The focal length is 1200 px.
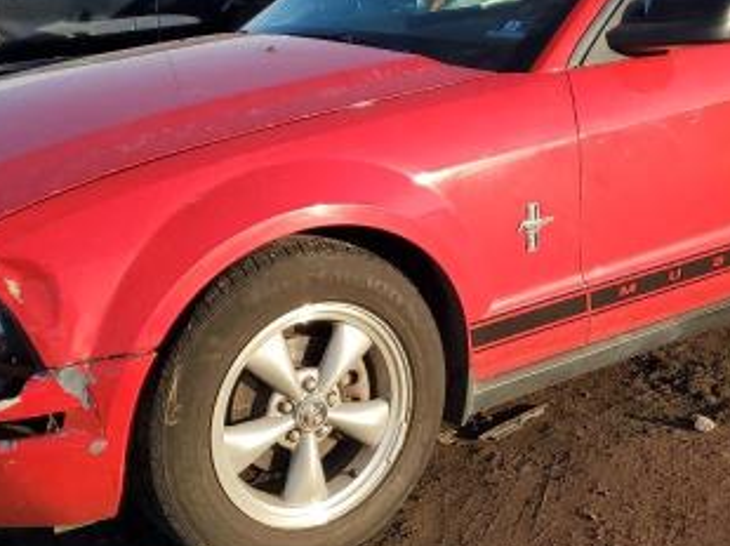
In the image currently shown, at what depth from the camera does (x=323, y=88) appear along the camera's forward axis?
10.2 feet

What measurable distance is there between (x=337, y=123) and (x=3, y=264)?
846mm

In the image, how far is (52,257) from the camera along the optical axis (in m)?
2.53

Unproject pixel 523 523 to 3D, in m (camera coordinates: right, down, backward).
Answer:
(0.41, 0.65, -3.08)

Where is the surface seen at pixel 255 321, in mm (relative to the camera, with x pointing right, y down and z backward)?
(-242, 107, -2692)

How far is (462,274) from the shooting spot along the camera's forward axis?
3.00 metres

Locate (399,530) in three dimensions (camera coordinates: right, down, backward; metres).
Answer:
(0.09, 0.66, -3.09)

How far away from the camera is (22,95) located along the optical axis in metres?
3.37

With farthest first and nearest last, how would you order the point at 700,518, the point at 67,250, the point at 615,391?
the point at 615,391 → the point at 700,518 → the point at 67,250

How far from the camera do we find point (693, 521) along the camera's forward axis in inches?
120

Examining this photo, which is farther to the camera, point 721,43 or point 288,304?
point 721,43

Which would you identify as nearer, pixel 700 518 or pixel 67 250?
pixel 67 250

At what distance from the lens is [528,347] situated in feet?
10.5

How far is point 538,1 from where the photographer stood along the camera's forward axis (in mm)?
3395

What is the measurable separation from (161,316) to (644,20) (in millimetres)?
1564

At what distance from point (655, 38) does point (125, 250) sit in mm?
1535

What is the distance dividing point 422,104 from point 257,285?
2.20ft

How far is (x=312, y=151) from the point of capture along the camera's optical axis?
2.81 meters

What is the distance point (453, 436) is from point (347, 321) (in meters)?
0.89

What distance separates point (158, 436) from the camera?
2.63 meters

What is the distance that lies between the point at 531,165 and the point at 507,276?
29 cm

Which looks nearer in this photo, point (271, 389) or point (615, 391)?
point (271, 389)

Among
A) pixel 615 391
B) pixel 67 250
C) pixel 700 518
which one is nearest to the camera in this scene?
pixel 67 250
